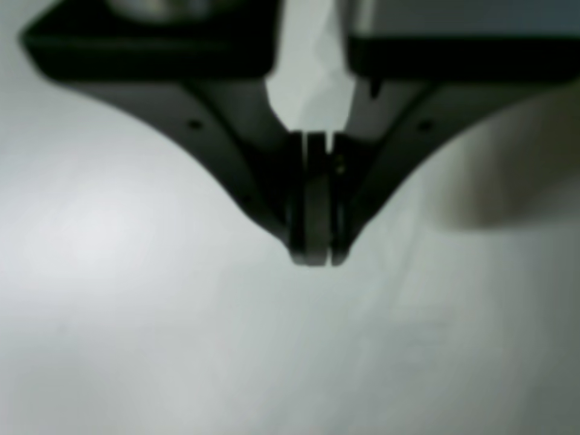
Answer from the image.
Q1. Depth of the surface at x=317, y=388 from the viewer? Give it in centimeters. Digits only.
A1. 19.4

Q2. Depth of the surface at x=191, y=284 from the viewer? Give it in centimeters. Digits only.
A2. 20.2

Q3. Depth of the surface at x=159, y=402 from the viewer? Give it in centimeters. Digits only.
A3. 20.4

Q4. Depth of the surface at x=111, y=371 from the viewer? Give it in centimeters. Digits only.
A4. 20.8

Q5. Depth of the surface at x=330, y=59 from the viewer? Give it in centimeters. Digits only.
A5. 18.9

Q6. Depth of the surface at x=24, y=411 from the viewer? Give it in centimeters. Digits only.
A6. 21.5

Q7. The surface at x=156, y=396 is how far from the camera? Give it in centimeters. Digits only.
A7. 20.5

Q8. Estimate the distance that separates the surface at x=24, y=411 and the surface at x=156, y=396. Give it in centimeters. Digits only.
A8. 9.0

